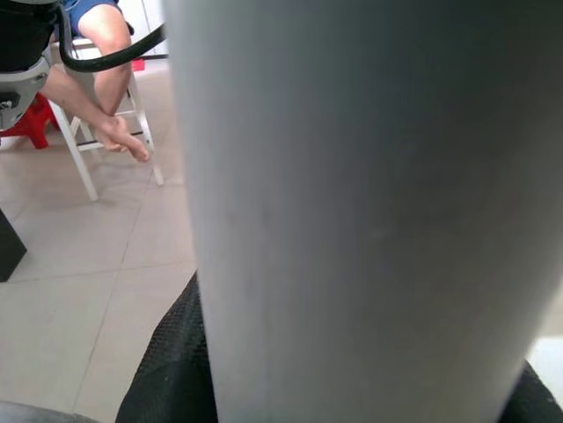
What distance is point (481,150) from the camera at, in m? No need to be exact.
Close to 0.05 m.
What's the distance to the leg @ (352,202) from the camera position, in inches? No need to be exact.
Estimated at 2 in.
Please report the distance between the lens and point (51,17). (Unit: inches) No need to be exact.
Maybe 8 in.
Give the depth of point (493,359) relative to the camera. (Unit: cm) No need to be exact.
That's 6 cm.
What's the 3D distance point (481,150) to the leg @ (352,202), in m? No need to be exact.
Estimated: 0.02 m.
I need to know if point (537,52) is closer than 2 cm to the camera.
No.
